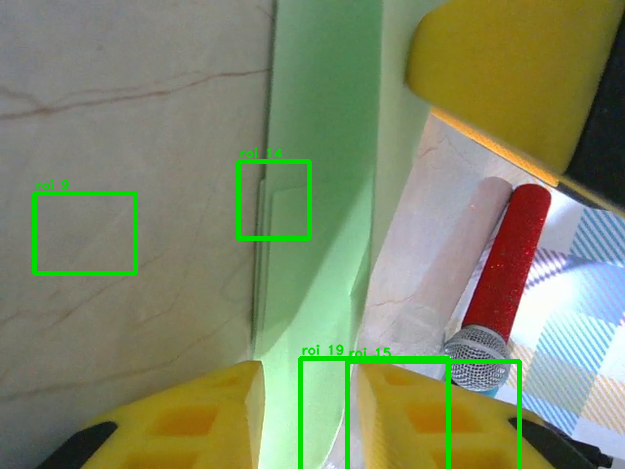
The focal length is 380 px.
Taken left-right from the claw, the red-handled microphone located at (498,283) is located 0.176 m right.
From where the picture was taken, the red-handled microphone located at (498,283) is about 0.350 m away.
